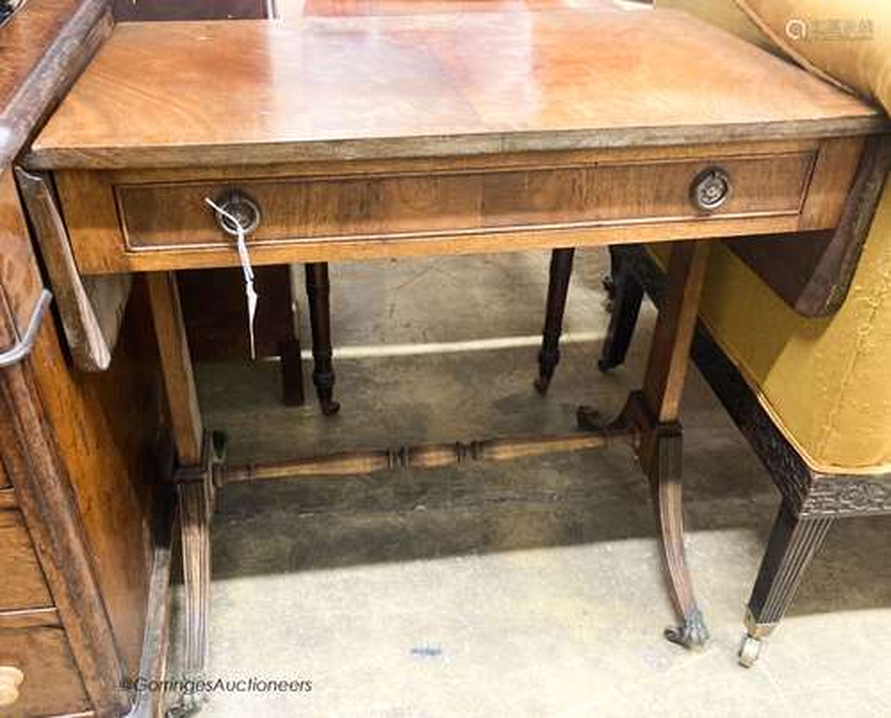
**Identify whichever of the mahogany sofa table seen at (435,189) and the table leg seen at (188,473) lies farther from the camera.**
the table leg

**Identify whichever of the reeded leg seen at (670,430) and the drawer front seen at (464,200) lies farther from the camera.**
the reeded leg

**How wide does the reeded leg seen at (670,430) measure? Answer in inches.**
about 2.0 in

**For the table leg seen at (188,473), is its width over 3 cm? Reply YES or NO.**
YES

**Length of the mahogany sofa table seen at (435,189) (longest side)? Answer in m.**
about 0.801 m

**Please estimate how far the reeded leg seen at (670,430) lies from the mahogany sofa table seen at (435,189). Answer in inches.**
about 25.4 in

